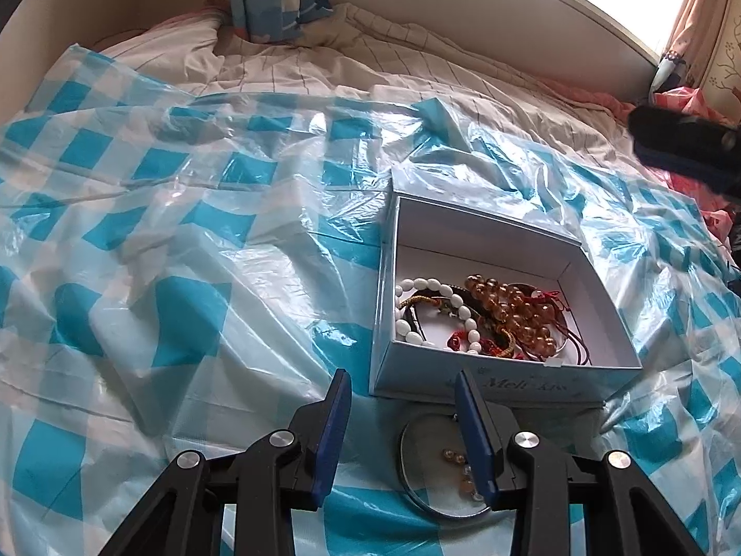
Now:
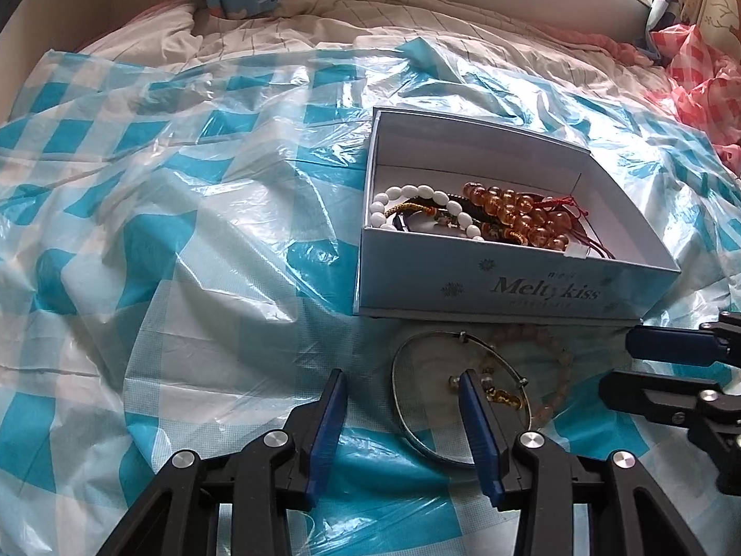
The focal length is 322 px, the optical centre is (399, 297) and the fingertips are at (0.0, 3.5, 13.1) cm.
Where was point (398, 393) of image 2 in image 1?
[404, 458]
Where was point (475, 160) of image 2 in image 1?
[477, 247]
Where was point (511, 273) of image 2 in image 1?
[499, 375]
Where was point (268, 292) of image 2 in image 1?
[302, 372]
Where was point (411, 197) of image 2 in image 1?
[421, 289]
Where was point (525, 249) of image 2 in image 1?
[512, 359]
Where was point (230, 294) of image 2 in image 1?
[270, 373]
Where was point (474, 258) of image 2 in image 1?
[471, 366]
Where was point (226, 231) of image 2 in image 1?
[260, 310]
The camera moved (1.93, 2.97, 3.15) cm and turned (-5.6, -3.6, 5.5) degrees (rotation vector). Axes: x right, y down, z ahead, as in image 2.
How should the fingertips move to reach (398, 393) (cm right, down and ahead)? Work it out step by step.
Same point in image 1: (404, 458)
Lens distortion: large, but it mostly cancels out here
Corrected for the turn = (404, 458) rotated by (5.6, 3.6, -5.5) degrees = (437, 419)
Parallax in x = 437 - 398 = 39 px
Pixels from centre = 437 - 399 = 38 px
Depth = (focal length × move right - pixels from centre × move ahead) / parallax = (322 × 1.93 - 38 × 3.15) / 39 = (621.46 - 119.7) / 39 = 501.76 / 39 = 12.9 cm
Right of the camera = (x - centre x) × depth / focal length = (398 - 399) × 12.9 / 322 = 0.0 cm
Down from the camera = (y - centre y) × depth / focal length = (393 - 297) × 12.9 / 322 = 3.8 cm
From the fingertips = (right, down, depth) - fingertips = (0.0, 3.8, 12.9) - (0.0, 3.5, 13.1) = (0.0, 0.3, -0.2) cm
Would closing now pinch that exact spot? yes
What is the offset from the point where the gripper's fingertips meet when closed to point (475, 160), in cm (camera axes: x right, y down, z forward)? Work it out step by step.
Same point in image 1: (477, 247)
Lens distortion: too large to triangulate
Depth ≈ 22.8 cm
Right of the camera ≈ 5.8 cm
Down from the camera ≈ -10.5 cm
From the fingertips = (right, down, depth) - fingertips = (5.8, -10.5, 22.8) - (0.0, 3.5, 13.1) = (5.8, -14.0, 9.7) cm
Would closing now pinch that exact spot? no
